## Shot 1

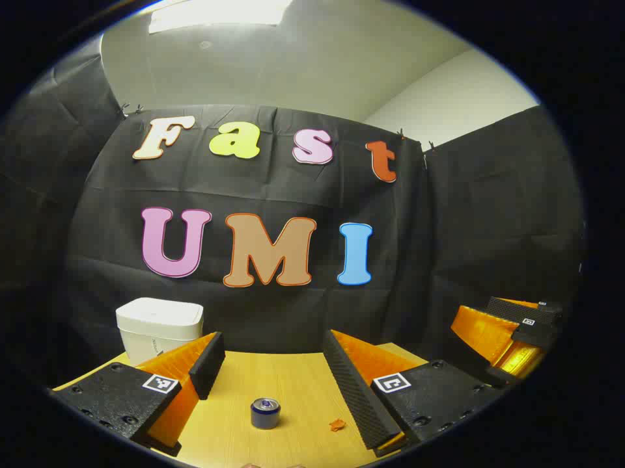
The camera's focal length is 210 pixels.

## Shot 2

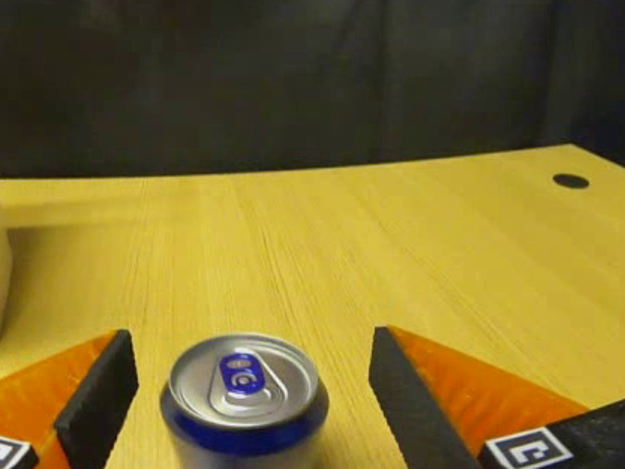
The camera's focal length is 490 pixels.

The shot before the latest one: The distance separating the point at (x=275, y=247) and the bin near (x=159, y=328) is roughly 49.9 centimeters.
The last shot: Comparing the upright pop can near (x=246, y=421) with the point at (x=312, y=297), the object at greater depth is the point at (x=312, y=297).
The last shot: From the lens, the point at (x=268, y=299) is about 36.5 centimeters away.
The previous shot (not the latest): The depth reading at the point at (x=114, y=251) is 52.8 centimeters.
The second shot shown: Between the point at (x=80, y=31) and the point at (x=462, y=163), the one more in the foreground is the point at (x=80, y=31).
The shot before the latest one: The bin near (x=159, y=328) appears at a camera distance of 27.8 centimeters.
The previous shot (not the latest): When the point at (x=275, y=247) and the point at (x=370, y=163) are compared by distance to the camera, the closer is the point at (x=275, y=247).
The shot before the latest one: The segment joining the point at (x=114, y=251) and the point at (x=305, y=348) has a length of 91.9 centimeters.
